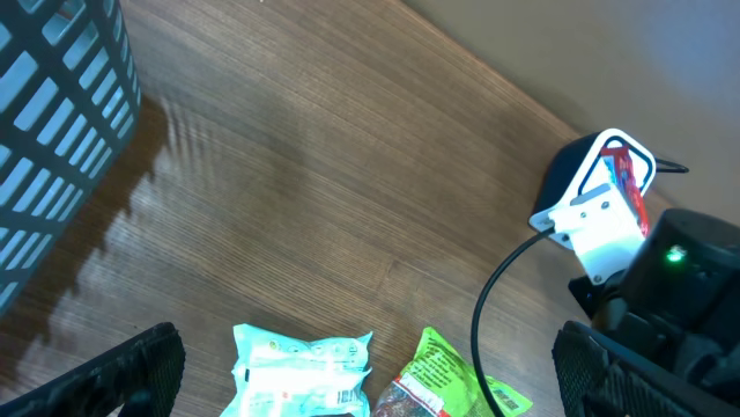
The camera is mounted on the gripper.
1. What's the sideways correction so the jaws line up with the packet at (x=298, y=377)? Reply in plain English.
6.0 cm left or so.
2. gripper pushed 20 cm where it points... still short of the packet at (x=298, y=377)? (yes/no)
no
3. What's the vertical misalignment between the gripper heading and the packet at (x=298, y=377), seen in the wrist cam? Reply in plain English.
Target offset 19.0 cm down.
